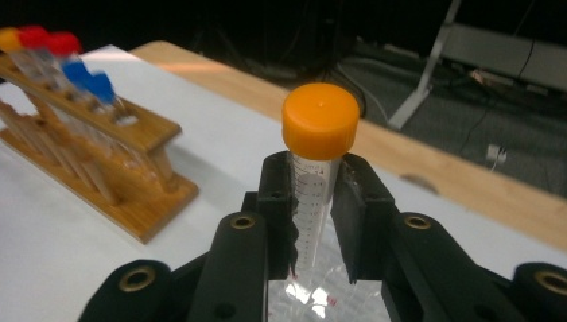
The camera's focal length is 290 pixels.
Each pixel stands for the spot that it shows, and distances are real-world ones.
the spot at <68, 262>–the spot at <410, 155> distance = 15 inches.
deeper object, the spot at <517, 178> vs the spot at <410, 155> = The spot at <517, 178>.
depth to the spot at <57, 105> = 10 inches.
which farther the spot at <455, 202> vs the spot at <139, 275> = The spot at <455, 202>.
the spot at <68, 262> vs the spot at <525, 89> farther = The spot at <525, 89>.
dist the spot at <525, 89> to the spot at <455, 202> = 73 inches.
